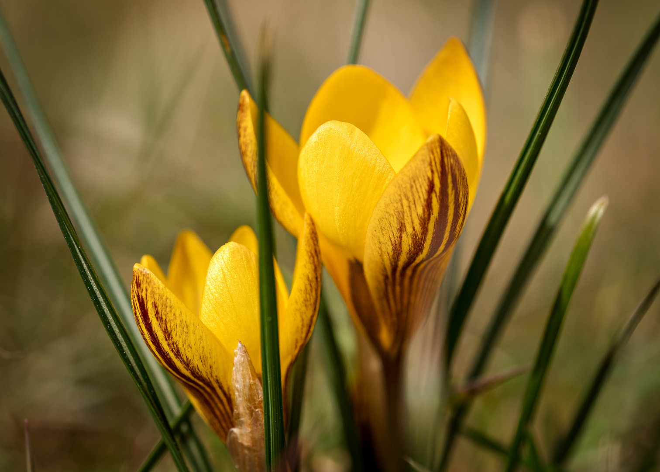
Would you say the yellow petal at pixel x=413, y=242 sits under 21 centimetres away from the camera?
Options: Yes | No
Yes
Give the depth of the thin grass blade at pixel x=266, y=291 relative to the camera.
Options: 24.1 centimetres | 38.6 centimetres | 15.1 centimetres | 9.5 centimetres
9.5 centimetres
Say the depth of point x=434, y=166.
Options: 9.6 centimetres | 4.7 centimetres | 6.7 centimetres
9.6 centimetres
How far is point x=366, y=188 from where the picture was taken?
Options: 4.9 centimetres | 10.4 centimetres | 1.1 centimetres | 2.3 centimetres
10.4 centimetres
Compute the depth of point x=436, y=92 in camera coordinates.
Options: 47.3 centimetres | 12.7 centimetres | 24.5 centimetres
12.7 centimetres
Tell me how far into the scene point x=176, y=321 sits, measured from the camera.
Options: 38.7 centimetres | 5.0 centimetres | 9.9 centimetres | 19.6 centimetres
9.9 centimetres
